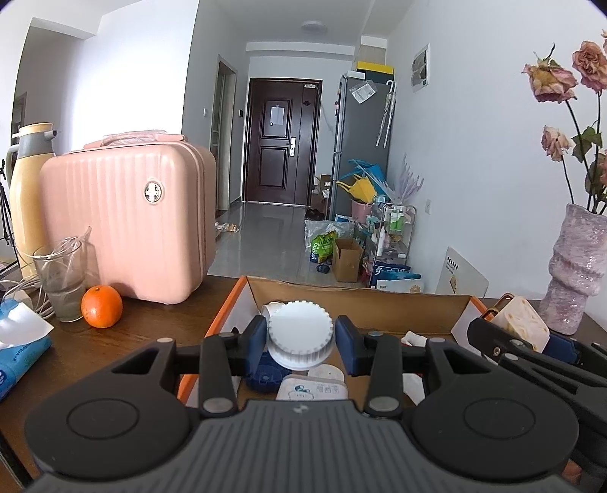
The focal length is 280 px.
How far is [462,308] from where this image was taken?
36.0cm

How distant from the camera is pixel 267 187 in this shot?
15.106 ft

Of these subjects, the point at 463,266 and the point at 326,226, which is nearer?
the point at 463,266

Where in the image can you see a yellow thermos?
(29, 189)

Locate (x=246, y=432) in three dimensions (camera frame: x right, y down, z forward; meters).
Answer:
(-0.011, 0.037, 0.049)

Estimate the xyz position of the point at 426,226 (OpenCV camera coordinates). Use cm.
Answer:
(79.1, -17.0, 168.1)

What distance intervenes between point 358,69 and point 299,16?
3.643 feet

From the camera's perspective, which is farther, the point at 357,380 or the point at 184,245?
the point at 184,245

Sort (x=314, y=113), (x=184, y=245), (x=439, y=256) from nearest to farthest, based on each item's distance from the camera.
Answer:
(x=184, y=245), (x=439, y=256), (x=314, y=113)

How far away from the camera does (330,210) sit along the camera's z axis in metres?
3.045

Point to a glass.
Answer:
(68, 284)

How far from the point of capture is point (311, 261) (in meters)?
2.581

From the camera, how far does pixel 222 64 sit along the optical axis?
285.8 centimetres

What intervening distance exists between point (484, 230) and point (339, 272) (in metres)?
1.292

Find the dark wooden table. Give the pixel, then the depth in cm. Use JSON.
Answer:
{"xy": [114, 341], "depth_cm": 29.7}

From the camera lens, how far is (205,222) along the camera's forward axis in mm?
409

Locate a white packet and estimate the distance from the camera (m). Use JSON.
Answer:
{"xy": [313, 389], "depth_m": 0.227}

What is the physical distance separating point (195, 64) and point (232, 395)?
9.843ft

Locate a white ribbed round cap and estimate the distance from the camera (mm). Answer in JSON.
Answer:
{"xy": [302, 336], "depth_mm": 137}

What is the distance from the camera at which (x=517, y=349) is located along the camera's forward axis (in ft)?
0.343

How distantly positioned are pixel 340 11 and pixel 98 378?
3.588 metres

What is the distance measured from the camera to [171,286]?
14.50 inches

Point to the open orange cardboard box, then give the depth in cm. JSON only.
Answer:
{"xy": [364, 300], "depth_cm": 36.4}
